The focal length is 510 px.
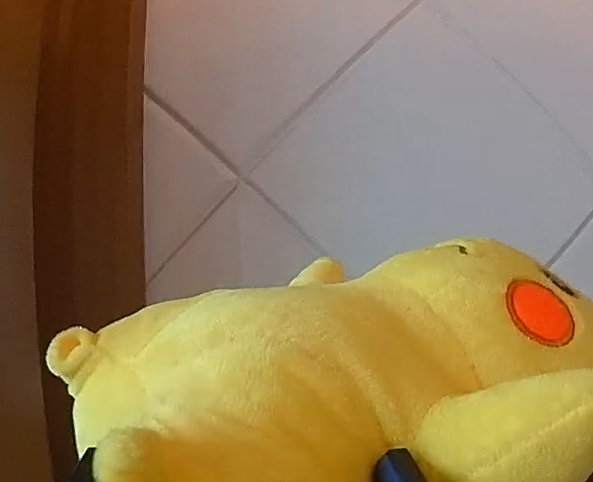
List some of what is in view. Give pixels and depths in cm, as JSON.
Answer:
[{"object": "yellow plush toy", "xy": [327, 429], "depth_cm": 10.3}, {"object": "white quilted wall panel", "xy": [492, 98], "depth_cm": 71.2}]

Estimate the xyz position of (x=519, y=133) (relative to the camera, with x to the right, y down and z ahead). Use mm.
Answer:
(337, -171, 707)

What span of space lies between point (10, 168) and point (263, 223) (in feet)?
1.187

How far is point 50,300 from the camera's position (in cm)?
60.4

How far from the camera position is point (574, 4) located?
2.311 ft

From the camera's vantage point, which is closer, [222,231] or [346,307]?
[346,307]

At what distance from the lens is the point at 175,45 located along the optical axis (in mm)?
747

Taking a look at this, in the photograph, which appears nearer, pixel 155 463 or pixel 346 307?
pixel 155 463

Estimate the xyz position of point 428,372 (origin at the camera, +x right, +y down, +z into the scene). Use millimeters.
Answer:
(33, 31, 119)

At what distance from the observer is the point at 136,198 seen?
685mm

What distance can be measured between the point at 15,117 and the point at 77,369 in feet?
1.961

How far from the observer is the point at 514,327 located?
133mm

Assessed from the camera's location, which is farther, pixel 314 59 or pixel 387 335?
pixel 314 59

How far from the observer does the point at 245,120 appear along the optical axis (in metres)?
0.735

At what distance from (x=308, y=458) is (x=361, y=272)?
0.623 meters

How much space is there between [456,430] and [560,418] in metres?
0.025

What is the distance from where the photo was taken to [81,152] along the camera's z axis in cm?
64.0

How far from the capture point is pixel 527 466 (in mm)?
98
